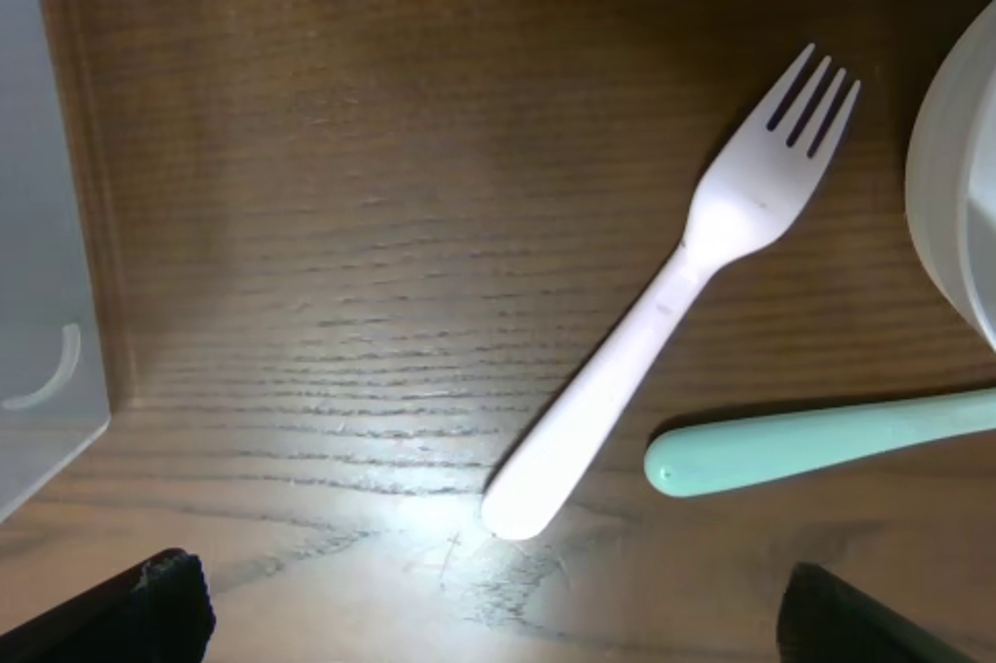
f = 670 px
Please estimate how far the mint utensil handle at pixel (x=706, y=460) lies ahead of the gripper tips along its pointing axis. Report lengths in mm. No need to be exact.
99 millimeters
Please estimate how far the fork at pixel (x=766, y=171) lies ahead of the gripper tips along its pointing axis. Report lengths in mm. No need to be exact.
99 millimeters
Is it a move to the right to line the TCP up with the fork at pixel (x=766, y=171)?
Yes
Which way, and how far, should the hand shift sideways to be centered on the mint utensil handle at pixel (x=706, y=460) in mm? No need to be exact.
66 millimeters to the right
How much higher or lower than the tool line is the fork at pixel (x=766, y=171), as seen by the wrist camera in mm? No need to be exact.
47 millimeters up
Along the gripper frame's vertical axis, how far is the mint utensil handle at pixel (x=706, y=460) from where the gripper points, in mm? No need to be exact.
37 millimeters down
